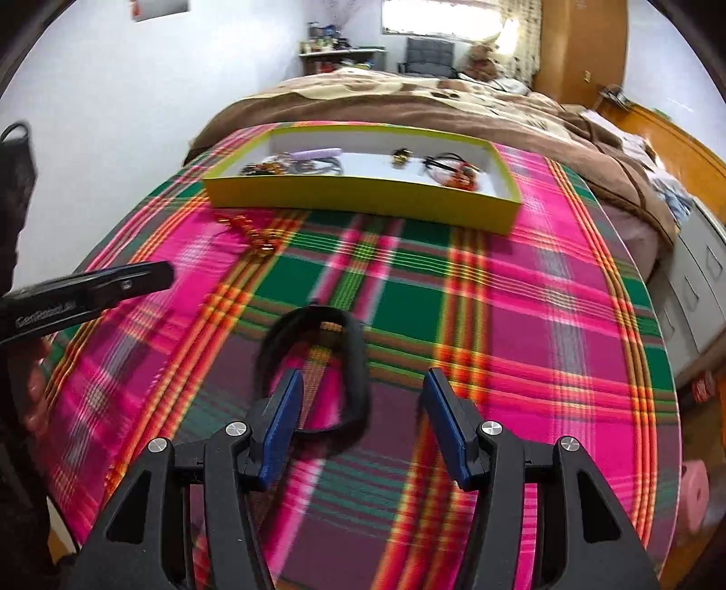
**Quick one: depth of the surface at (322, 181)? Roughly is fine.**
About 20 centimeters

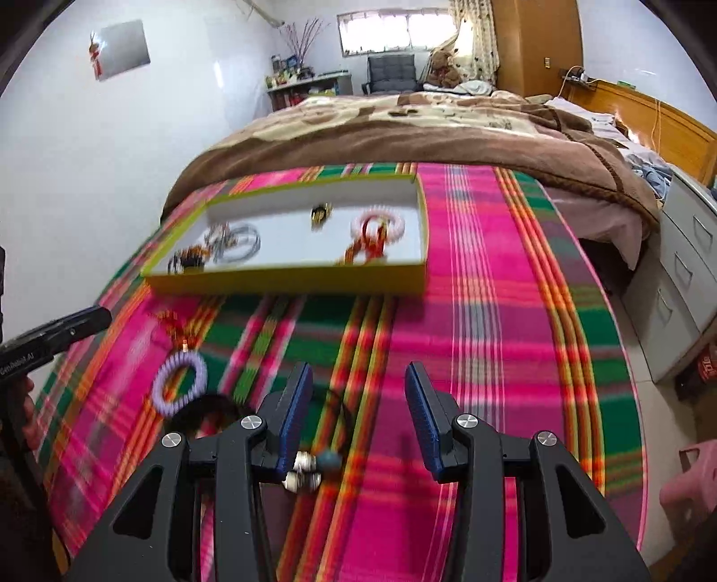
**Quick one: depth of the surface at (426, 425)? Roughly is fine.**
About 8 centimeters

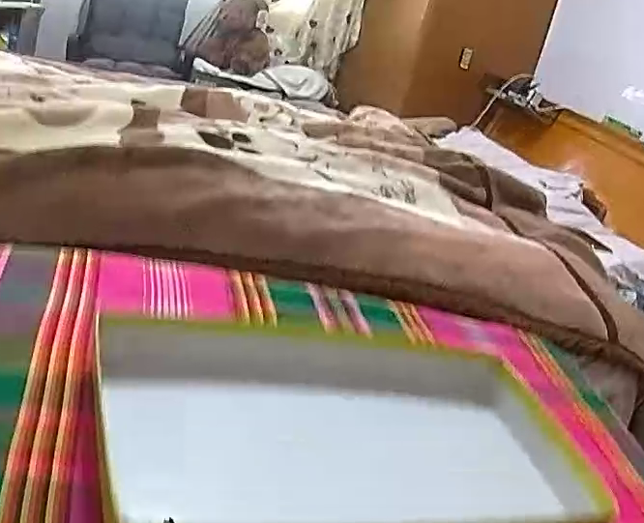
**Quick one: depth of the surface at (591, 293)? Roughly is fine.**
About 109 centimeters

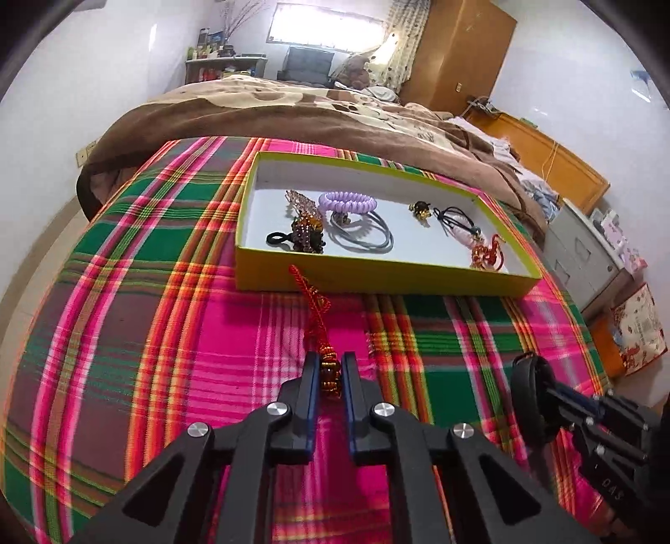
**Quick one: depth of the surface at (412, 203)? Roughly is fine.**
About 27 centimeters

